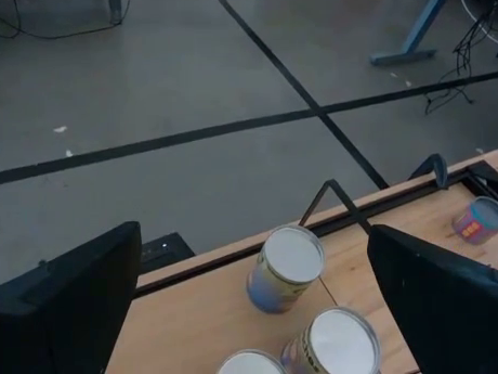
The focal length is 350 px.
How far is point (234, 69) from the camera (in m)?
2.36
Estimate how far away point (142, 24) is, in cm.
252.2
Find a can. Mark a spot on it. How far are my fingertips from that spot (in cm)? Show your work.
Where the fingertips would meet: at (263, 243), depth ~ 11.0 cm
Can: at (289, 266), depth ~ 36.5 cm
Forward = object depth - fingertip depth = 36.5 - 11.0 = 25.5 cm
Right of the fingertips ~ 5.1 cm
Down from the fingertips ~ 6.8 cm
Straight-line distance = sqrt(forward**2 + right**2 + down**2) = sqrt(25.5**2 + 5.1**2 + 6.8**2) = 26.9 cm
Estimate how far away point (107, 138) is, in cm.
176.2
